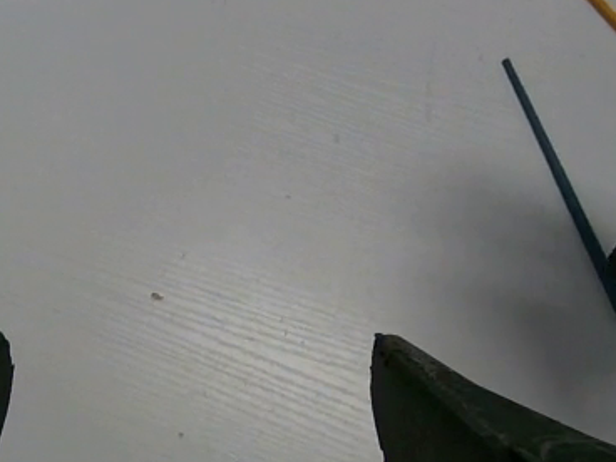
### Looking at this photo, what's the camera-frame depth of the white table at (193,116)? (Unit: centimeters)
41.9 centimeters

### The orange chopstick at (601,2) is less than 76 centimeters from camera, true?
Yes

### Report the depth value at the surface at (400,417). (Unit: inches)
4.9 inches

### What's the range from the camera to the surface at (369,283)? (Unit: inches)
15.6 inches

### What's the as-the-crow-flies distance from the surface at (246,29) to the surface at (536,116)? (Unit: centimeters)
19.8 centimeters

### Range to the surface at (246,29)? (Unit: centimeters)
45.0 centimeters

